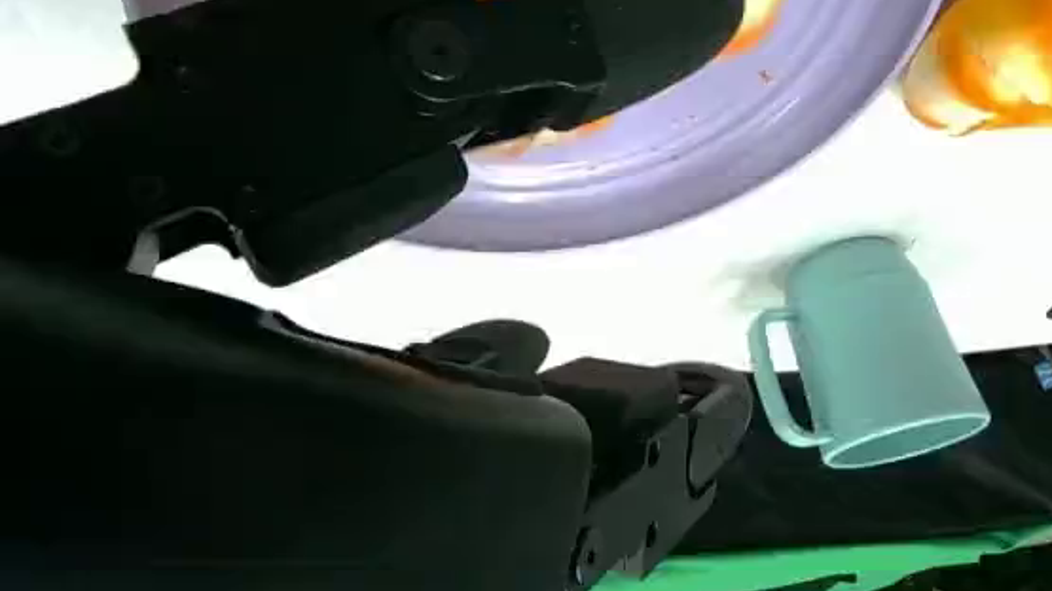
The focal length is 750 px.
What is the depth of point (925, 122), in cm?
25.6
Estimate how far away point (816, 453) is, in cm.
81.4
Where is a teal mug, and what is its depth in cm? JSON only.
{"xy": [891, 393], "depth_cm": 32.3}
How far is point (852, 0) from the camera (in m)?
0.211
